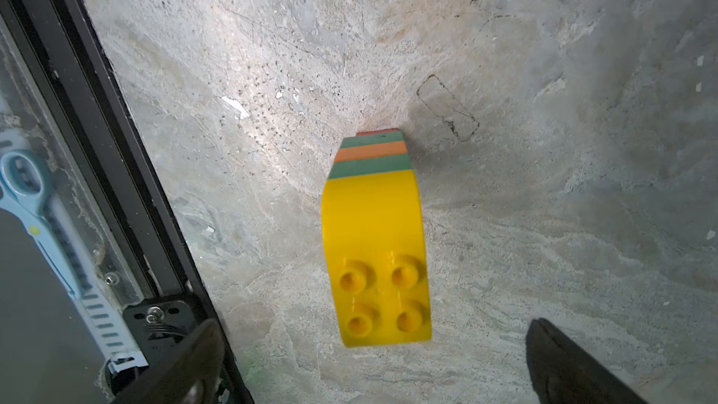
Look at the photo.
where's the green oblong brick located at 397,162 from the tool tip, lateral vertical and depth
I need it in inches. right by 0.4 inches; up by 1.5 inches; forward by 1.6 inches
